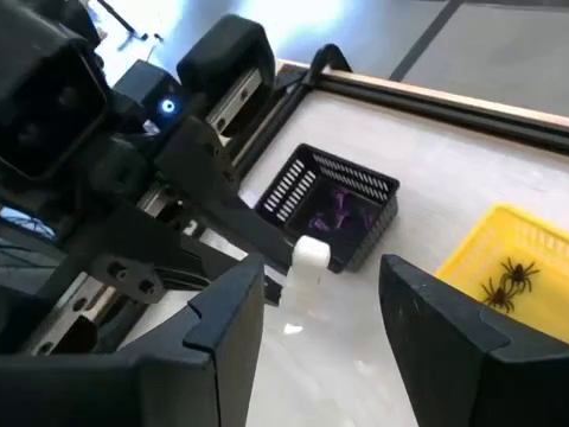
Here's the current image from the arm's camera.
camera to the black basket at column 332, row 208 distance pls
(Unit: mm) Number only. 478
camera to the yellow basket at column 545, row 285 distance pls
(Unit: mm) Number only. 316
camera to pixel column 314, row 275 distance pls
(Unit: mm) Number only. 142
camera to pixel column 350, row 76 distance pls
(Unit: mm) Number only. 562
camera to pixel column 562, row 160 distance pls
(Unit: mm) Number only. 360
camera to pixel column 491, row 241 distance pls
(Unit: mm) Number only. 330
